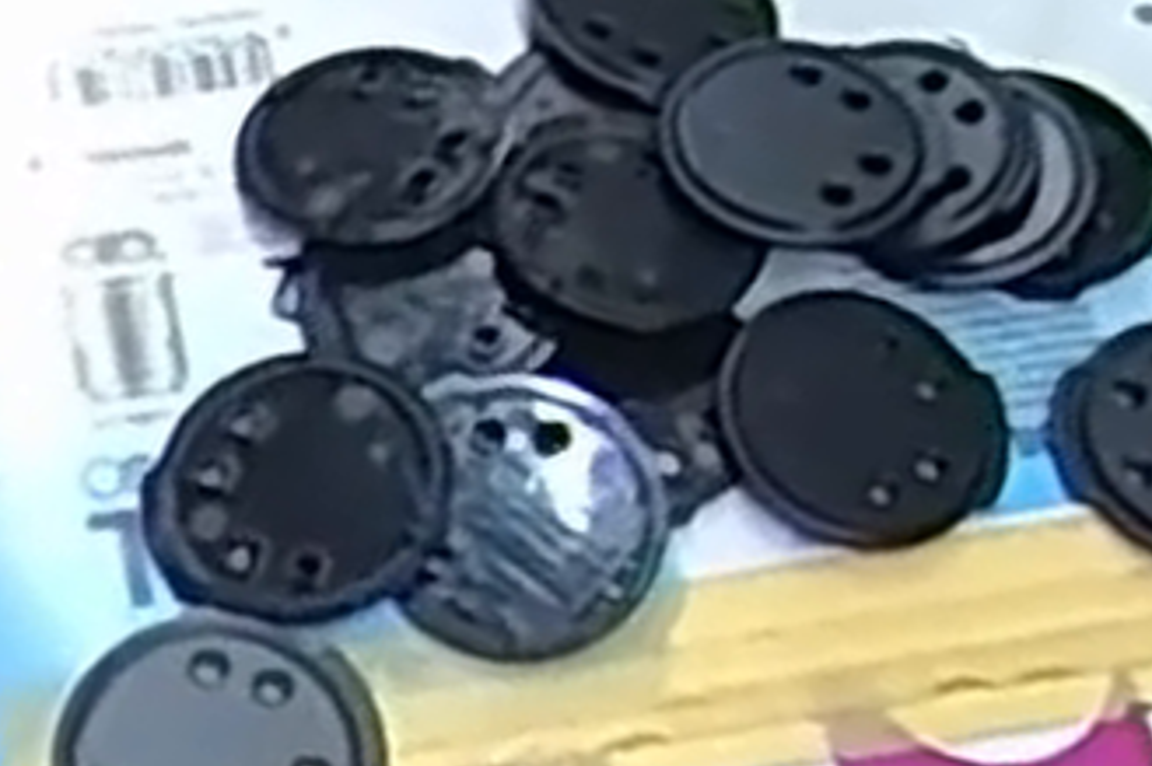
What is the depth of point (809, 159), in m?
0.31
